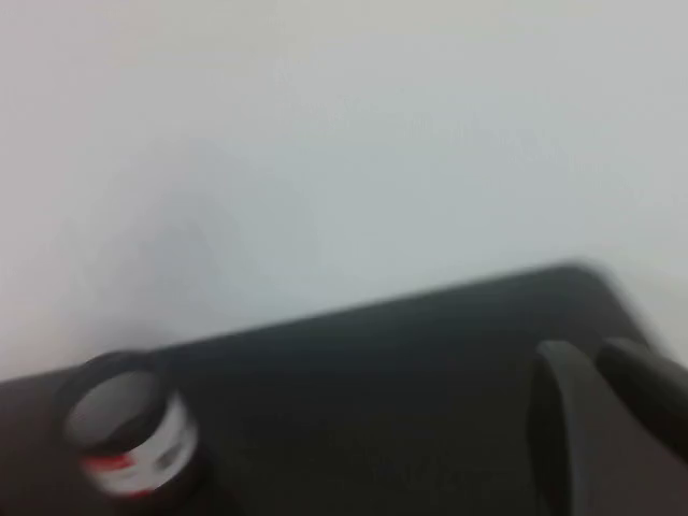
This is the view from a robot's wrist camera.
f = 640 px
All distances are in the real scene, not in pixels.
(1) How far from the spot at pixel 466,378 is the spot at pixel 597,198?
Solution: Roughly 199 mm
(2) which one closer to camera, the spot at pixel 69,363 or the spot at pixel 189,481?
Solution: The spot at pixel 189,481
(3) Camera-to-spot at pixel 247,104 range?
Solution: Roughly 492 mm
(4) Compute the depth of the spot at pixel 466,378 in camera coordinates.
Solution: Roughly 561 mm
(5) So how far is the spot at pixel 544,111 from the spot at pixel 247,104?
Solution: Roughly 235 mm
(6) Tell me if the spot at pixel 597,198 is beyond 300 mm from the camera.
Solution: Yes
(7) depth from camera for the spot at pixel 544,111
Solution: Roughly 520 mm
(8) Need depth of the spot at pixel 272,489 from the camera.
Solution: Roughly 515 mm
